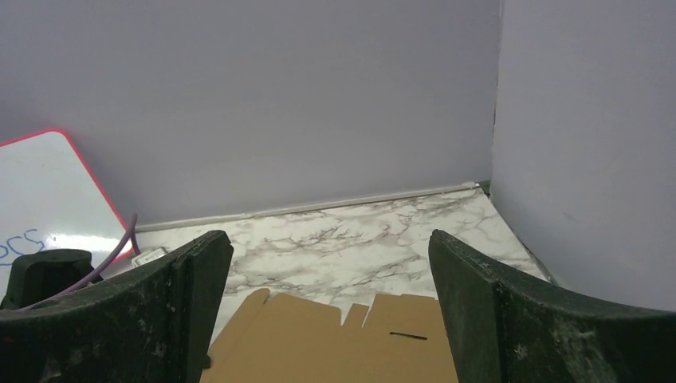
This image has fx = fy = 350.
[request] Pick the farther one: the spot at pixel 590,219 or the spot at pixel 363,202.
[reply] The spot at pixel 363,202
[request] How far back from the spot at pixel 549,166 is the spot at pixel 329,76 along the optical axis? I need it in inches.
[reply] 4.6 inches
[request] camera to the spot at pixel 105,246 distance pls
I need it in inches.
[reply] 25.8 inches
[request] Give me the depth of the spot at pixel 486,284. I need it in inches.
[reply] 3.5 inches
